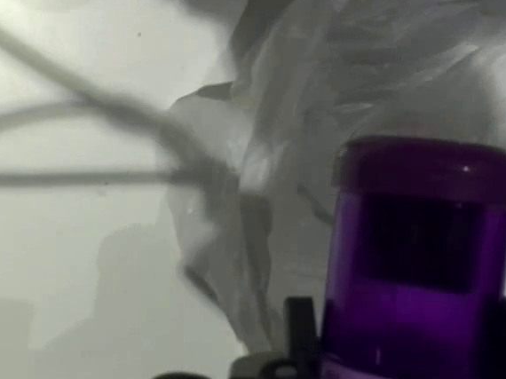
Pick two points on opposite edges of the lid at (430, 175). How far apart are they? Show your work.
Actual size ~ 1.3 cm
Edges: (429, 197), (434, 140)
Size in pixels = sqrt((434 - 429)**2 + (197 - 140)**2) = 57 px
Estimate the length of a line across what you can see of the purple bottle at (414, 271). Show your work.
Actual size ~ 4.1 cm
Edges: (329, 261), (504, 282)
Size in pixels = sqrt((504 - 329)**2 + (282 - 261)**2) = 176 px
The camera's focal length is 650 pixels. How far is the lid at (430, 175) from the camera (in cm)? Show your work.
Depth = focal length * actual size / size in pixels = 650 * 1.3 / 57 = 14.8 cm
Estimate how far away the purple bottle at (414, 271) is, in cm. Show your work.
Depth = focal length * actual size / size in pixels = 650 * 4.1 / 176 = 15.1 cm
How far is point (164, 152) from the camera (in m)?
0.304
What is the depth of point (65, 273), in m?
0.314
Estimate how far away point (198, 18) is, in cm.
28.7
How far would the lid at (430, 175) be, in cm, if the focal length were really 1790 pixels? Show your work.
Depth = focal length * actual size / size in pixels = 1790 * 1.3 / 57 = 40.8 cm
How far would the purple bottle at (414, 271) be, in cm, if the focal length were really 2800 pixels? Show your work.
Depth = focal length * actual size / size in pixels = 2800 * 4.1 / 176 = 65.2 cm
